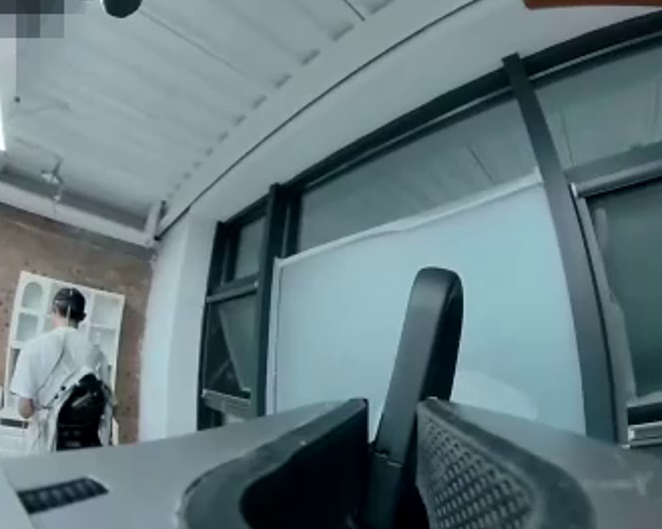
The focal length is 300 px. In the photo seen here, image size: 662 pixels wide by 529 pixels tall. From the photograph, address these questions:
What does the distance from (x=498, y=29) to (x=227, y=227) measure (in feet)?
8.78

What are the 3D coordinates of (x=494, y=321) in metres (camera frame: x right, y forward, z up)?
(0.575, 0.967, -0.212)

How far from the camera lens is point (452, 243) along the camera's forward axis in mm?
1157

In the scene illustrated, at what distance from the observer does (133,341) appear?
3.09 metres

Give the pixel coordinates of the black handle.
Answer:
(422, 353)

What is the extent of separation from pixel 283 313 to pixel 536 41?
1.98 meters

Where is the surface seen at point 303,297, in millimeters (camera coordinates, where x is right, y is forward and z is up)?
(-160, 1785, -193)

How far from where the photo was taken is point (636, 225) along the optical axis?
651 mm

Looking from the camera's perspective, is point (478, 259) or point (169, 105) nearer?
point (478, 259)

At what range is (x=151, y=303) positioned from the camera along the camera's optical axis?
310.2 cm

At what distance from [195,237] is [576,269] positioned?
281.3cm

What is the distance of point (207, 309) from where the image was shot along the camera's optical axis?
8.599 feet

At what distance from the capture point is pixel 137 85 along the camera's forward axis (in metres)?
1.66

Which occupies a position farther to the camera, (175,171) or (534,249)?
(175,171)

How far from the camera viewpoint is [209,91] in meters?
1.74

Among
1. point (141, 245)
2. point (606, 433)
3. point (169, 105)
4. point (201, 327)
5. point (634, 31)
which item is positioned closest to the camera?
point (606, 433)

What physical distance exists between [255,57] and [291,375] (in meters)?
1.81

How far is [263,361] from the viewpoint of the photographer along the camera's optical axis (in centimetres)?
185.9
